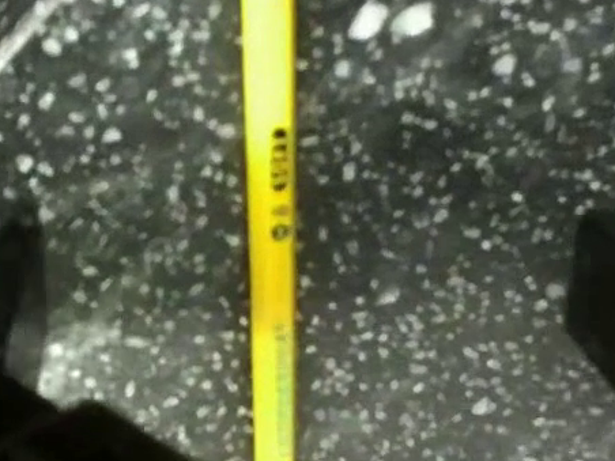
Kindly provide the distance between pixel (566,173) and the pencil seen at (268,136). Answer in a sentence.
The distance of pixel (566,173) from the pencil seen at (268,136) is about 5.4 cm.
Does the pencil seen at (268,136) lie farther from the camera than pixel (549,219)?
No
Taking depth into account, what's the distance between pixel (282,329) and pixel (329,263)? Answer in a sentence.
The real-world distance between pixel (282,329) and pixel (329,263) is approximately 1.4 cm.
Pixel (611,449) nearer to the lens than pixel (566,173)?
No
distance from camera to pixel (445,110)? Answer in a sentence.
From the look of it, pixel (445,110) is 16.0 cm from the camera.
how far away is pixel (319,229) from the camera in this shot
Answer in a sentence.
In camera coordinates, pixel (319,229) has a depth of 16.5 cm.
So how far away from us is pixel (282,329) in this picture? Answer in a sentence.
The distance from the camera to pixel (282,329) is 16.6 cm.
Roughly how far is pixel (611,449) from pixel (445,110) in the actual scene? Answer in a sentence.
The actual distance between pixel (611,449) and pixel (445,110) is close to 8.9 cm.
